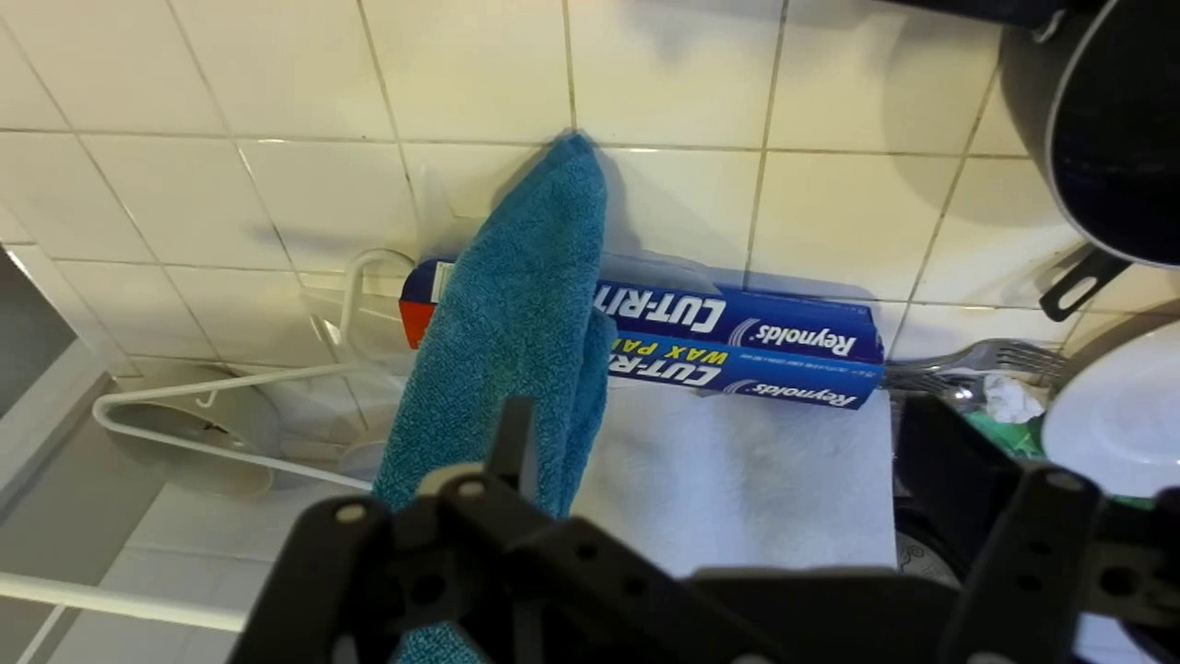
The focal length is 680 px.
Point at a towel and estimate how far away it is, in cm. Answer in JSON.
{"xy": [518, 339], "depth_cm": 32.3}
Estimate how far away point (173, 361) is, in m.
0.608
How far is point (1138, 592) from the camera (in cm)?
11.2
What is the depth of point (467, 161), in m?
0.418
